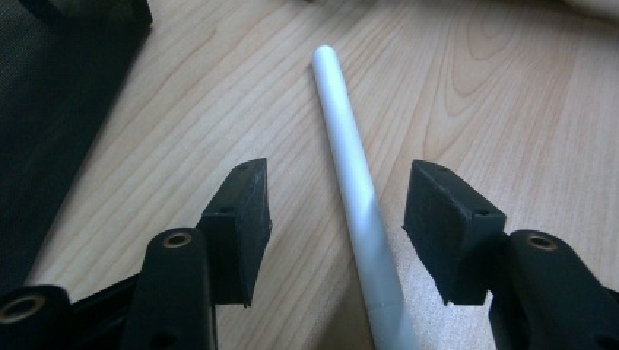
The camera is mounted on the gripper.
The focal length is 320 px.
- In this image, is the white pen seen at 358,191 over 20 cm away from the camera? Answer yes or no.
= no
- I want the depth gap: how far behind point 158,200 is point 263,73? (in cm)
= 3.3
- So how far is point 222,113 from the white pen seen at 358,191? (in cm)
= 7.2
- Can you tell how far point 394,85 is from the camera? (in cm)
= 15.7
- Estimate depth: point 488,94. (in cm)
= 15.7
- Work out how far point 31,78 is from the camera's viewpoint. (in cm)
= 14.8
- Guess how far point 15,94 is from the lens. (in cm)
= 14.3
